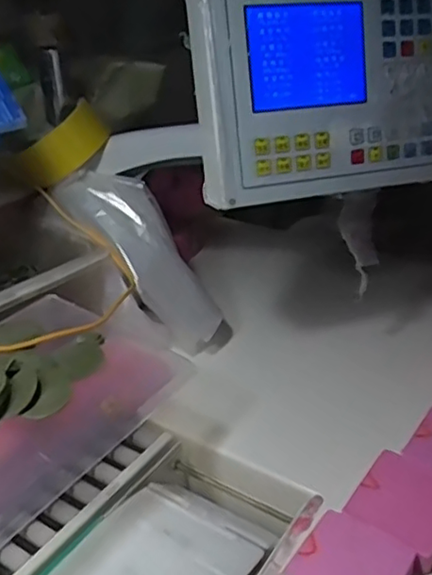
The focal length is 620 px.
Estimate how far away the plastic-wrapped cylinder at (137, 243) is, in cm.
64.5
